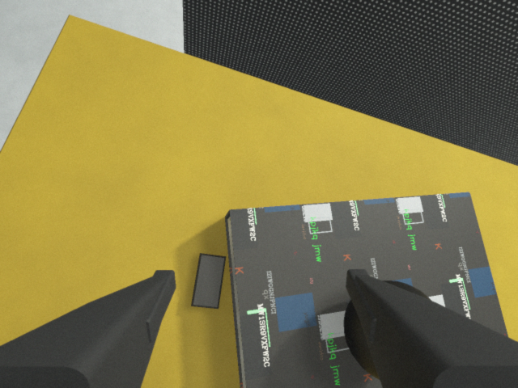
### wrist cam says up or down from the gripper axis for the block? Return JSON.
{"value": "down"}

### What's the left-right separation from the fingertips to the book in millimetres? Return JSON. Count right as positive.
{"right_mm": 37}

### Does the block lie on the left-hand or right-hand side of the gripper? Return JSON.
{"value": "left"}

